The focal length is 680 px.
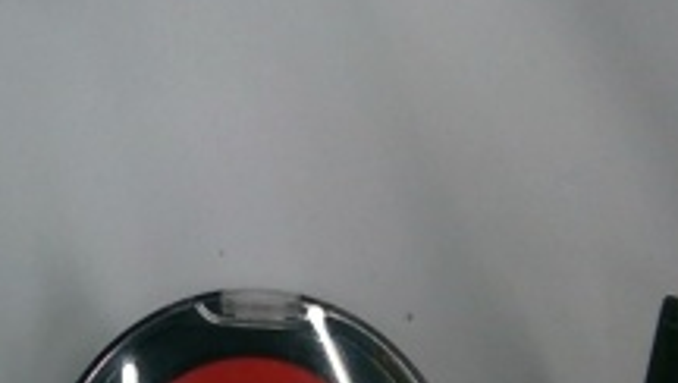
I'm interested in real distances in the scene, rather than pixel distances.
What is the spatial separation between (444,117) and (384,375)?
5.3 cm

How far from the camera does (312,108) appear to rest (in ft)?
0.43

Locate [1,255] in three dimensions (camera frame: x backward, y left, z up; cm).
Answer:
(-11.1, 5.9, -1.1)

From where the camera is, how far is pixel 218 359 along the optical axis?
100 millimetres

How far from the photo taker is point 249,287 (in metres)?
0.11

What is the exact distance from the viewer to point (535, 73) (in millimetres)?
139

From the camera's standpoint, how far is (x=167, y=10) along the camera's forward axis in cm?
13.7

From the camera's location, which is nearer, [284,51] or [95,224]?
[95,224]

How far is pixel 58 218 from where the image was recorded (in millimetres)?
115

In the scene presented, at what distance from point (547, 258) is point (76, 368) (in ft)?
0.27

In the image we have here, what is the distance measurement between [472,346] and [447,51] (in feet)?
0.19

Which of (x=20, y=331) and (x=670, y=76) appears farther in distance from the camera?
(x=670, y=76)

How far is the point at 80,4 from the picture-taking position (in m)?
0.14

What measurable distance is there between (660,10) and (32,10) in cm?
12.5

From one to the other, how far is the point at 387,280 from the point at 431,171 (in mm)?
23

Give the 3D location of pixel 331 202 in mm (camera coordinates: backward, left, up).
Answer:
(-123, 2, -2)

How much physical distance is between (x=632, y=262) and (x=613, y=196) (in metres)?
0.01

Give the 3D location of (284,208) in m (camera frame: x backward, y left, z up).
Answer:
(-0.121, 0.010, -0.003)

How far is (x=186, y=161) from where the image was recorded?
0.12 meters

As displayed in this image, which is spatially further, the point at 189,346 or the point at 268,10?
the point at 268,10

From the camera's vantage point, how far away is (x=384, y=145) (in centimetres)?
12.9
